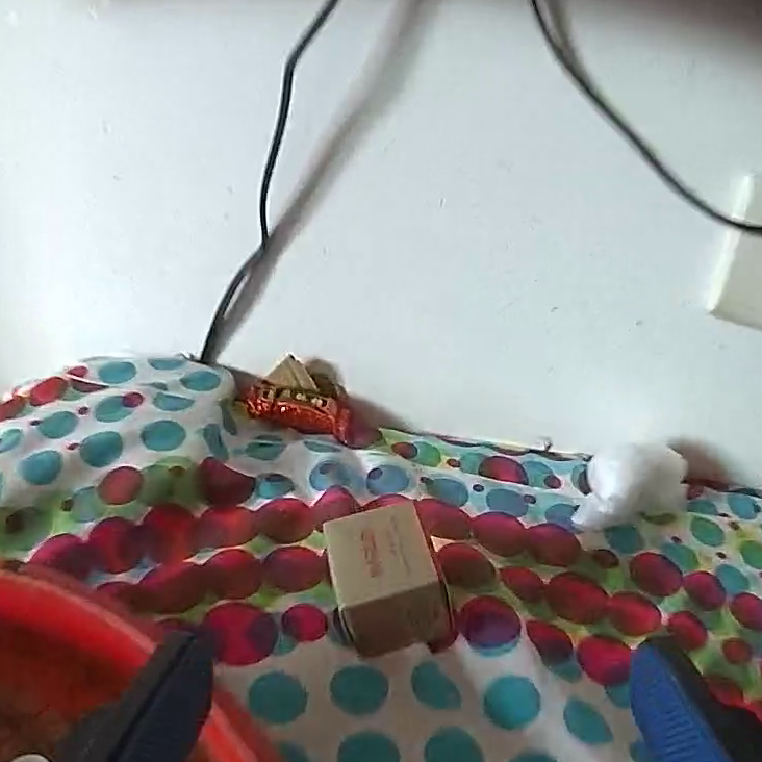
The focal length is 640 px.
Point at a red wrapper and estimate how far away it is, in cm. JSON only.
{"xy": [300, 398], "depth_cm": 38.7}
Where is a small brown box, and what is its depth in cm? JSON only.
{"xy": [387, 581], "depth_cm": 24.7}
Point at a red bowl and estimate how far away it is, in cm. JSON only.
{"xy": [255, 750], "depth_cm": 19.0}
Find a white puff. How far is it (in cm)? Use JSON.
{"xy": [627, 477], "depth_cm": 33.5}
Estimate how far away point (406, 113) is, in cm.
29.8
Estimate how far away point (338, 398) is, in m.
0.409
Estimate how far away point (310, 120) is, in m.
0.306
